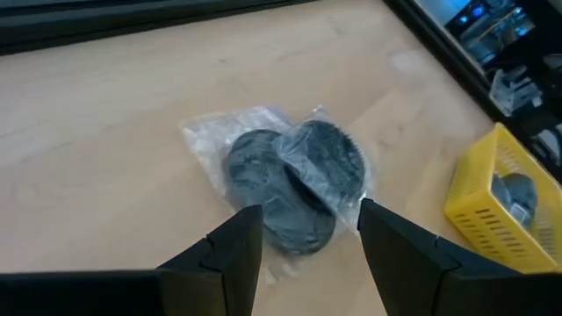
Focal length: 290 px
[request] Compute the lateral displacement of the yellow basket @ column 525, row 250 from the center of the fingertips. Use inches. Number only. Count right as positive.
[reply] +8.0
[request] If we only count the gripper's forward direction, how far is the yellow basket @ column 525, row 250 from the fingertips in inches? Number only.
[reply] 4.4
[request] In the hand cam, gripper up or down to aim squarely at the yellow basket @ column 525, row 250?
[reply] down
